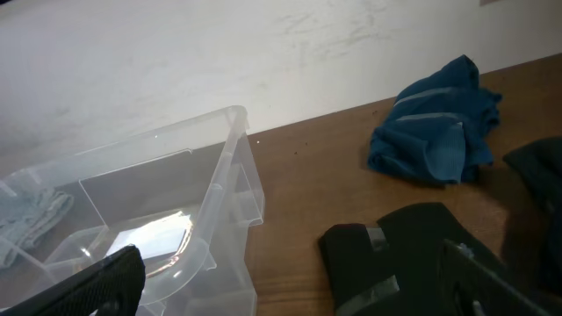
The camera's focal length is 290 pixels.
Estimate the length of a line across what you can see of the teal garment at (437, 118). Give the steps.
True size ~ 13.3 cm
Edges: (391, 111), (494, 127)
Size in the image = sqrt((494 - 391)**2 + (127 - 111)**2) = 104 px
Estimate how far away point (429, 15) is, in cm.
50.1
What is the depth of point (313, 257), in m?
0.299
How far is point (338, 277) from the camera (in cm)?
22.8
